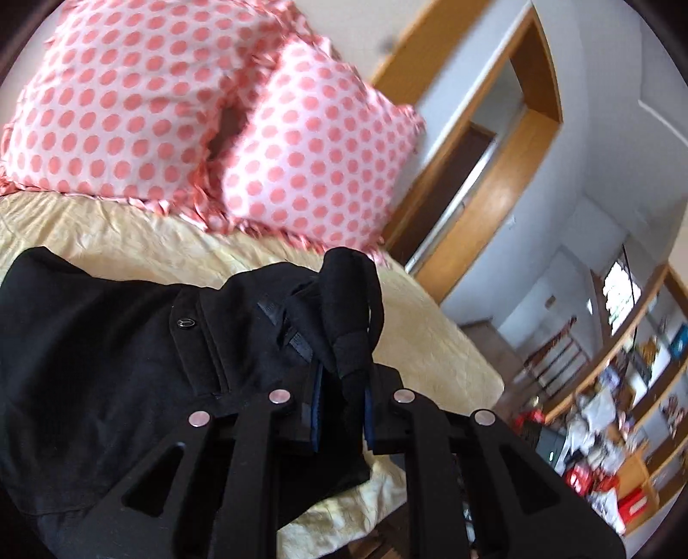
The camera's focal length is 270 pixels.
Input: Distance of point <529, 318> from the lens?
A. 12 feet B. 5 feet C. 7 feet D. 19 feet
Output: A
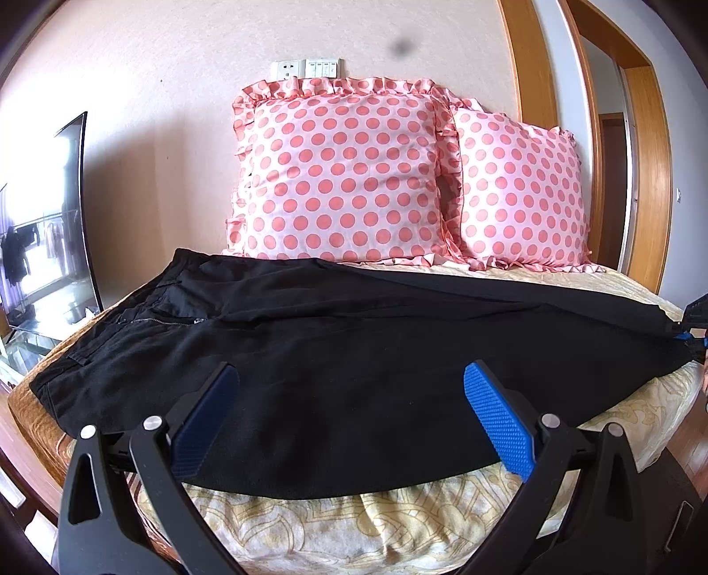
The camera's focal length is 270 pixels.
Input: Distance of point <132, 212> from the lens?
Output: 2 feet
